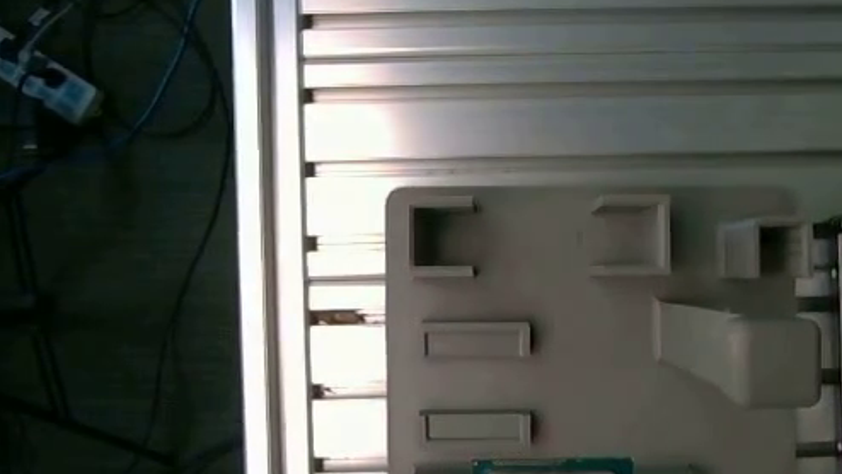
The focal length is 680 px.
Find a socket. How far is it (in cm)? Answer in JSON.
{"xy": [63, 92], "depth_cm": 116.0}
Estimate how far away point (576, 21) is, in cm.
36.4
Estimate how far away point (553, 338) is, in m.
0.357
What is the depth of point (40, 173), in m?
1.170
